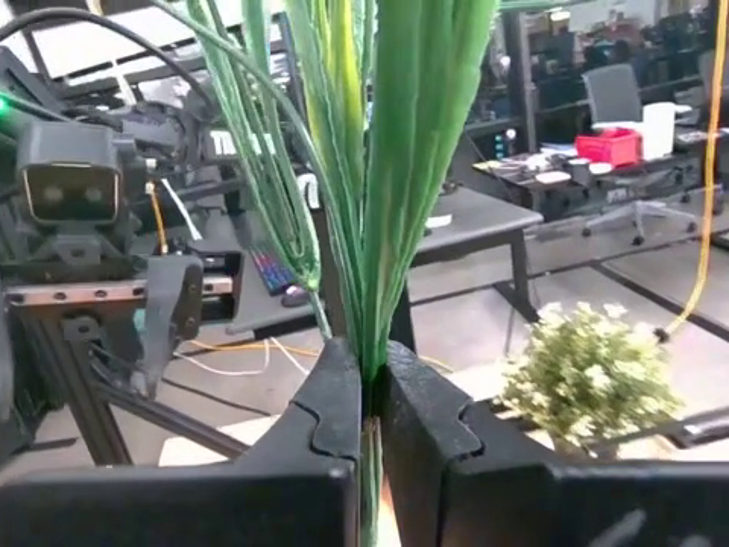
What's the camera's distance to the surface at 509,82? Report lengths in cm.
359 cm
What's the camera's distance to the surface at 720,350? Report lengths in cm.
212 cm
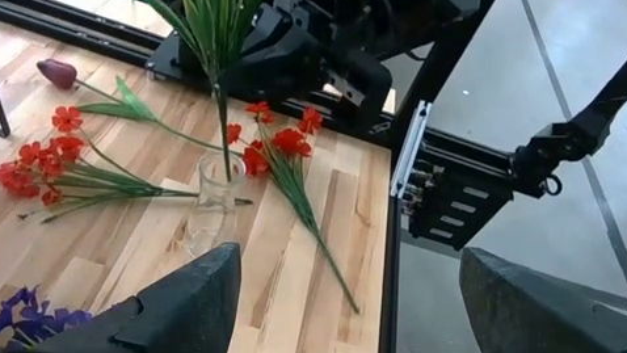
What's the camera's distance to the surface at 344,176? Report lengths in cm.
66 cm
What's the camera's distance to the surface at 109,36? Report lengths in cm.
72 cm
